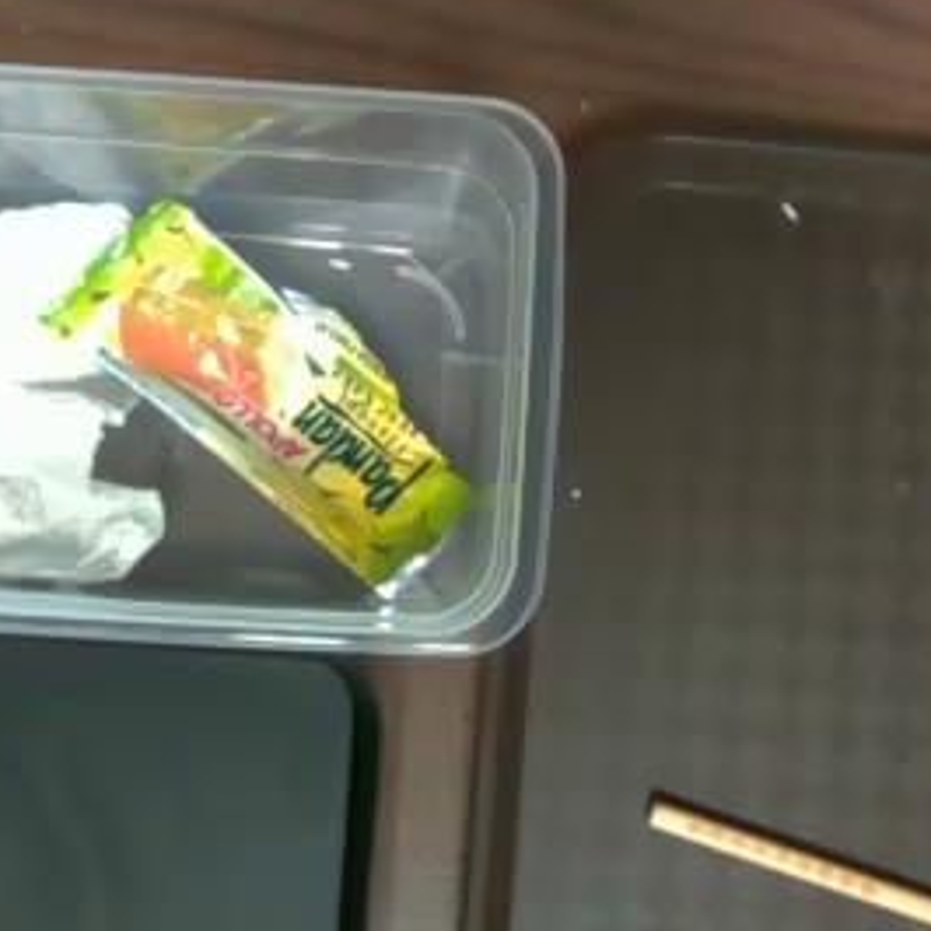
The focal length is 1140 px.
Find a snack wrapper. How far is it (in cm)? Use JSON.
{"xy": [246, 358], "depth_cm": 34.8}
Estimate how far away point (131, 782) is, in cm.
35.4
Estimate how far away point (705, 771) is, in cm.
35.6
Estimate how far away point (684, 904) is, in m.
0.352
